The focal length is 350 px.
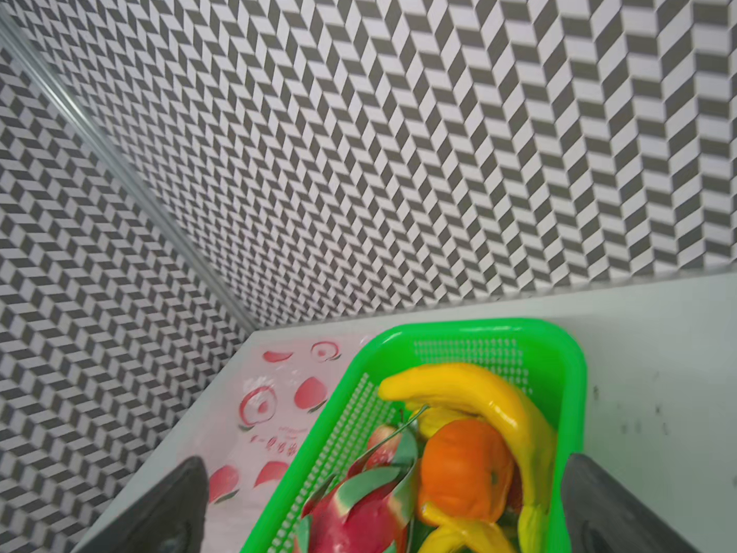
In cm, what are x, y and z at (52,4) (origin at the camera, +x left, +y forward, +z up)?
(53.7, 60.4, 43.2)

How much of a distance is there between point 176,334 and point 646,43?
957 mm

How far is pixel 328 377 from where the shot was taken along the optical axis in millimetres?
624

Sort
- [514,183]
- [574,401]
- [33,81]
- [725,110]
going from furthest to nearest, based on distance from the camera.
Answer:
[33,81] > [514,183] > [725,110] > [574,401]

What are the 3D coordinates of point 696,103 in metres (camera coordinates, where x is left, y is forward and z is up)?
(-0.323, 0.341, 0.162)

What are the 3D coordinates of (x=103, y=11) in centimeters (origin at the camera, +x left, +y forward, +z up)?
(42.5, 56.8, 39.8)

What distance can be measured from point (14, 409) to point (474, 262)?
0.836 meters

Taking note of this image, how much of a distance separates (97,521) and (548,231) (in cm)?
95.5

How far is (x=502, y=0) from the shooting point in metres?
0.355

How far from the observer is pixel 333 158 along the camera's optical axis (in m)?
0.555

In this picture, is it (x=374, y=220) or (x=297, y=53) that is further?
(x=374, y=220)

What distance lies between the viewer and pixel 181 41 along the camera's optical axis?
541 mm

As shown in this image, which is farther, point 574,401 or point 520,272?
point 520,272

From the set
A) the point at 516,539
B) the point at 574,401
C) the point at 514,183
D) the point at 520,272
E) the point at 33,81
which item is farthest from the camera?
the point at 33,81

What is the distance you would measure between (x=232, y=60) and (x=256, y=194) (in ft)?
0.718

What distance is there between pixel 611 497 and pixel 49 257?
3.013 feet

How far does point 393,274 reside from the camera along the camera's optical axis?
0.654 metres

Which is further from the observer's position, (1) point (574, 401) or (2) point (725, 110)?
(2) point (725, 110)

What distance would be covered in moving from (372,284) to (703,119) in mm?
503

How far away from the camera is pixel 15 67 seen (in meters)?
0.684

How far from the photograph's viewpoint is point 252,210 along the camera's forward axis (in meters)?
0.713

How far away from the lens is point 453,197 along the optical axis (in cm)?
51.1

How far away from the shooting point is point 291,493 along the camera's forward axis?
0.341m
